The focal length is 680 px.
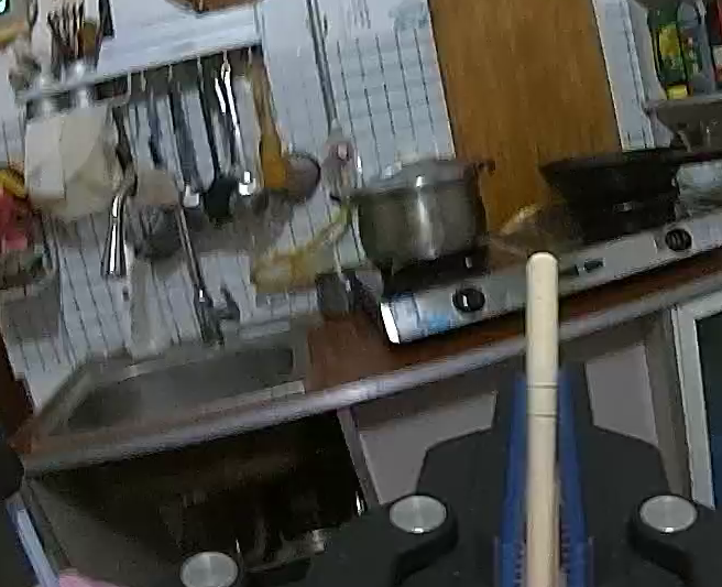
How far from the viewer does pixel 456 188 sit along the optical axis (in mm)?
1204

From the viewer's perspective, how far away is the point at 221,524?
140.2 centimetres

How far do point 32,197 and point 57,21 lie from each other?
1.301 ft

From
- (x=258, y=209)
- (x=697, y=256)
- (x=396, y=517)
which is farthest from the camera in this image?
(x=258, y=209)

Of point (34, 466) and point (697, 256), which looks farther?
point (697, 256)

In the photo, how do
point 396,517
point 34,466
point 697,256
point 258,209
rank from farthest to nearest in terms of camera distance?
point 258,209
point 697,256
point 34,466
point 396,517

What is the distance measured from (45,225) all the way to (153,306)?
0.34 meters

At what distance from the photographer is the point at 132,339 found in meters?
1.50

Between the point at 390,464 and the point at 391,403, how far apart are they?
10.8 cm

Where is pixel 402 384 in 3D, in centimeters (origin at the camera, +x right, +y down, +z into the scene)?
(6.1, 14.1, 104.7)

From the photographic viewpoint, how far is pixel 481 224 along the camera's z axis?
1.24m

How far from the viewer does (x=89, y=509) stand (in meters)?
1.18

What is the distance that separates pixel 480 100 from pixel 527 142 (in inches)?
6.11

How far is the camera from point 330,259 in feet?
5.12

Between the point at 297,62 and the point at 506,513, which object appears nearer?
the point at 506,513

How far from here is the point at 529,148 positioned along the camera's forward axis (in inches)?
61.98

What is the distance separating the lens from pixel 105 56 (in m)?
1.40

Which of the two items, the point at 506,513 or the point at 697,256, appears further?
the point at 697,256

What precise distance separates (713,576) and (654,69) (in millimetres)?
1803

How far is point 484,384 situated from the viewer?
44.80 inches

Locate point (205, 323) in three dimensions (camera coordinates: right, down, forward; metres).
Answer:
(-0.342, 0.069, 1.457)

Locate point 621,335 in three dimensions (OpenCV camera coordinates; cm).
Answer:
(46.6, 8.2, 116.3)

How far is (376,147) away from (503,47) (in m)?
0.39
